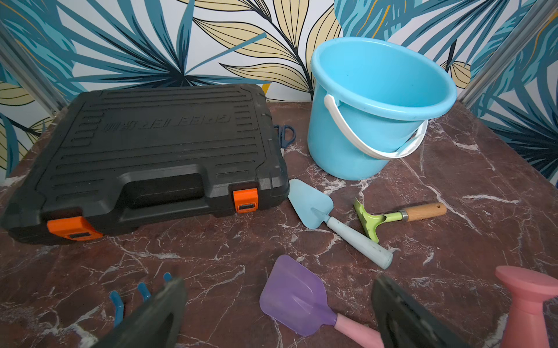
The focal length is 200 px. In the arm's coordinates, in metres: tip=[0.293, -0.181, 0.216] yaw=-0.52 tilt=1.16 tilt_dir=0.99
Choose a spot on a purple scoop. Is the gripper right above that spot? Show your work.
Purple scoop: at (293, 299)
Where the gripper would land: (257, 321)
Offset right in the picture ≈ 0.046 m
Offset up in the picture ≈ 0.022 m
Picture right, in the arm's axes = (cos(yaw), sin(yaw)) = (cos(-0.52), sin(-0.52)) = (0.868, -0.497)
Picture up, in the arm's axes = (-sin(yaw), cos(yaw)) = (0.497, 0.868)
Move = offset right * picture right + offset up * picture up = 0.046 * (0.868, -0.497) + 0.022 * (0.497, 0.868) = (0.051, -0.004) m
Goal = tip + move = (0.293, -0.181) + (0.051, -0.004) = (0.344, -0.185) m
Length of the move = sqrt(0.051^2 + (-0.004)^2) = 0.051 m
Lined up (within 0.02 m)? 0.051 >= 0.02, so no
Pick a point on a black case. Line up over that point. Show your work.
Black case: at (148, 156)
Where the gripper would land: (257, 321)
Offset right in the picture ≈ -0.182 m
Offset up in the picture ≈ 0.187 m
Picture right, in the arm's axes = (cos(yaw), sin(yaw)) = (cos(-0.52), sin(-0.52)) = (0.868, -0.497)
Picture up, in the arm's axes = (-sin(yaw), cos(yaw)) = (0.497, 0.868)
Move = offset right * picture right + offset up * picture up = -0.182 * (0.868, -0.497) + 0.187 * (0.497, 0.868) = (-0.065, 0.253) m
Goal = tip + move = (0.293, -0.181) + (-0.065, 0.253) = (0.228, 0.072) m
Length of the move = sqrt((-0.065)^2 + 0.253^2) = 0.261 m
Already lined up (within 0.02 m)? 0.261 >= 0.02, so no
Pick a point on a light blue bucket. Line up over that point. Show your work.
Light blue bucket: at (382, 88)
Where the gripper would land: (257, 321)
Offset right in the picture ≈ 0.224 m
Offset up in the picture ≈ 0.353 m
Picture right, in the arm's axes = (cos(yaw), sin(yaw)) = (cos(-0.52), sin(-0.52)) = (0.868, -0.497)
Picture up, in the arm's axes = (-sin(yaw), cos(yaw)) = (0.497, 0.868)
Move = offset right * picture right + offset up * picture up = 0.224 * (0.868, -0.497) + 0.353 * (0.497, 0.868) = (0.370, 0.195) m
Goal = tip + move = (0.293, -0.181) + (0.370, 0.195) = (0.663, 0.014) m
Length of the move = sqrt(0.370^2 + 0.195^2) = 0.418 m
Already lined up (within 0.02 m)? 0.418 >= 0.02, so no
